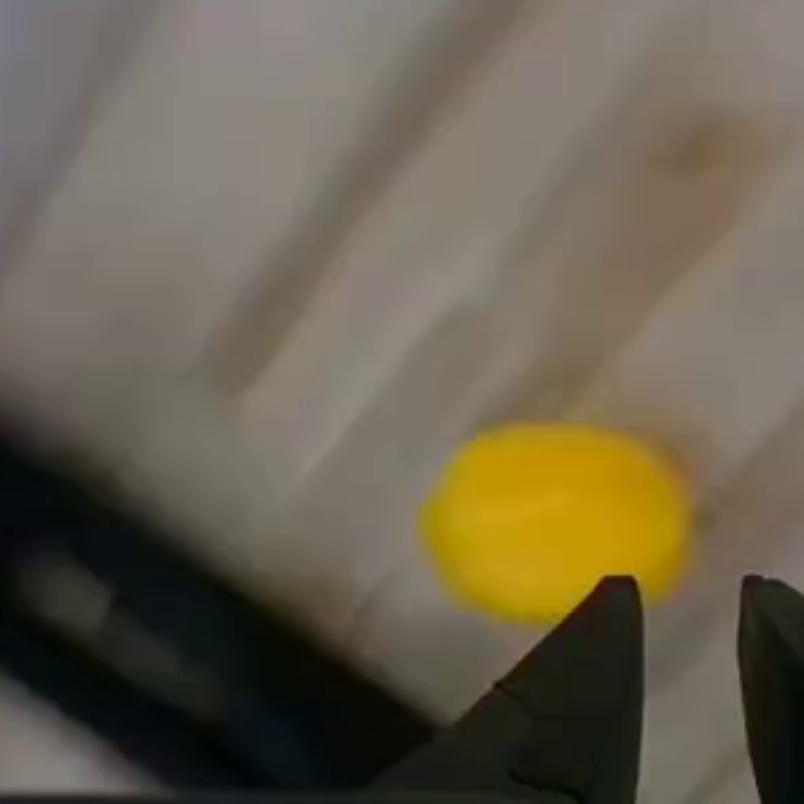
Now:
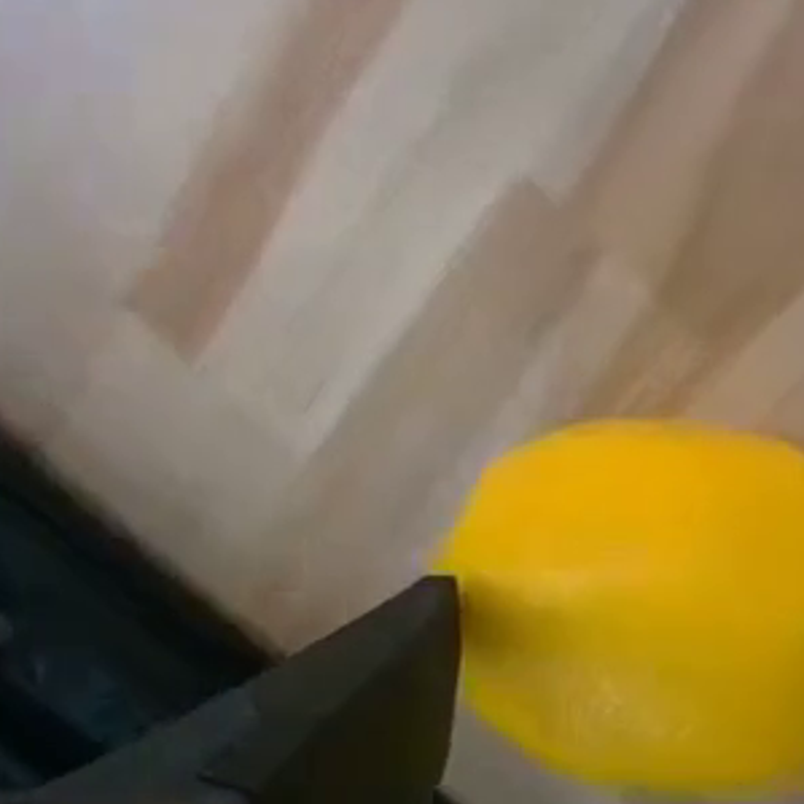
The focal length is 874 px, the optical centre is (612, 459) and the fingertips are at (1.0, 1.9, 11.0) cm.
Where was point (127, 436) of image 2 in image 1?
[182, 463]
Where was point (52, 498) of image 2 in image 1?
[125, 509]
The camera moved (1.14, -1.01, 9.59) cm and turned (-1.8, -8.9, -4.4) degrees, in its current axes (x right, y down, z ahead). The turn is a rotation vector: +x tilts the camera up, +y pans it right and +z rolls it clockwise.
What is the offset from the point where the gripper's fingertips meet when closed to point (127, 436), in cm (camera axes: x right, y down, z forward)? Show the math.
In image 1: (182, 463)
Lens distortion: small
Without the rotation = (182, 463) rotated by (1.8, 8.9, 4.4) degrees = (341, 410)
Disparity in x = 341 - 127 = 214 px
Pixels from centre = 341 - 612 = -271 px
Depth = (focal length * move right - pixels from centre * move ahead) / disparity = (874 * 1.14 - (-271) * 9.59) / 214 = (996.36 - (-2598.89)) / 214 = 3595.25 / 214 = 16.8 cm
Right of the camera = (x - centre x) * depth / focal length = (127 - 612) * 16.8 / 874 = -9.3 cm
Down from the camera = (y - centre y) * depth / focal length = (436 - 459) * 16.8 / 874 = -0.4 cm
Offset = (right, down, depth) - fingertips = (-9.3, -0.4, 16.8) - (1.0, 1.9, 11.0) = (-10.3, -2.3, 5.8) cm
Would the fingertips close on that exact spot? no
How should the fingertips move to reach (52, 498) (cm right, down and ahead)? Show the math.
In image 1: (125, 509)
Lens distortion: small
Without the rotation = (125, 509) rotated by (1.8, 8.9, 4.4) degrees = (289, 449)
Disparity in x = 289 - 52 = 237 px
Pixels from centre = 289 - 612 = -323 px
Depth = (focal length * move right - pixels from centre * move ahead) / disparity = (874 * 1.14 - (-323) * 9.59) / 237 = (996.36 - (-3097.57)) / 237 = 4093.93 / 237 = 17.3 cm
Right of the camera = (x - centre x) * depth / focal length = (52 - 612) * 17.3 / 874 = -11.1 cm
Down from the camera = (y - centre y) * depth / focal length = (498 - 459) * 17.3 / 874 = 0.8 cm
Offset = (right, down, depth) - fingertips = (-11.1, 0.8, 17.3) - (1.0, 1.9, 11.0) = (-12.1, -1.1, 6.3) cm
Would the fingertips close on that exact spot? no
